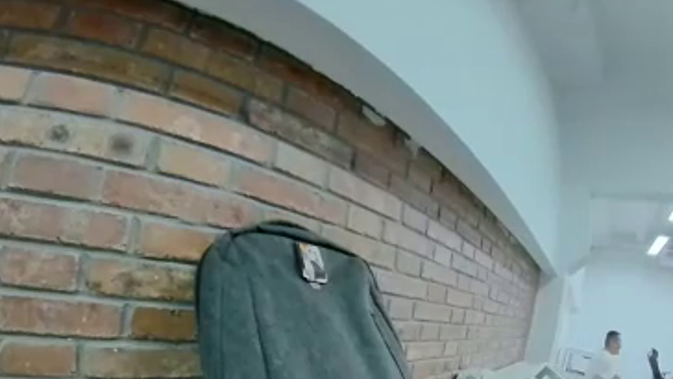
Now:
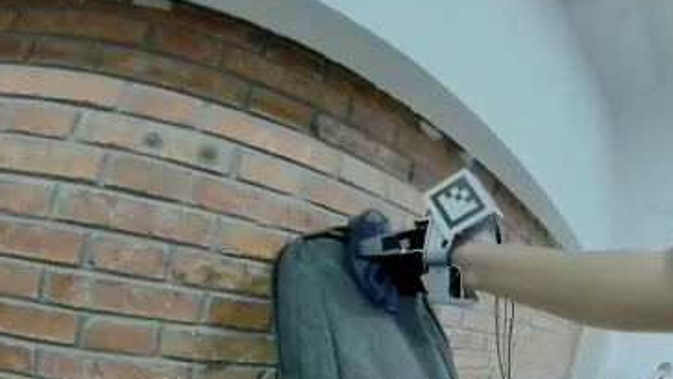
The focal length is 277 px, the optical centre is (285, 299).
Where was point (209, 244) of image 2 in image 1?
[126, 248]
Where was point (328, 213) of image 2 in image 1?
[262, 206]
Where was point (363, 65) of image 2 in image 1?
[297, 44]
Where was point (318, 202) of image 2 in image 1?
[251, 194]
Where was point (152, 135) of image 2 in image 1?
[59, 128]
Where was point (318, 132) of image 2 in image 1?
[249, 117]
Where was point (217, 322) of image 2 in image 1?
[142, 335]
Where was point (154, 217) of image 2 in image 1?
[62, 220]
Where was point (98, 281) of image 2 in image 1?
[6, 298]
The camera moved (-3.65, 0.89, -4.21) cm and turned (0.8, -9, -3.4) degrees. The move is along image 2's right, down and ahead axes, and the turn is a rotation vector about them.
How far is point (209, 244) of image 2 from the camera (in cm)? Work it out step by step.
In image 1: (126, 248)
Lens distortion: too large to triangulate
Depth: about 41.3 cm
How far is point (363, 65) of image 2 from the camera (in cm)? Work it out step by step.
In image 1: (297, 44)
Lens distortion: too large to triangulate
Depth: about 38.4 cm
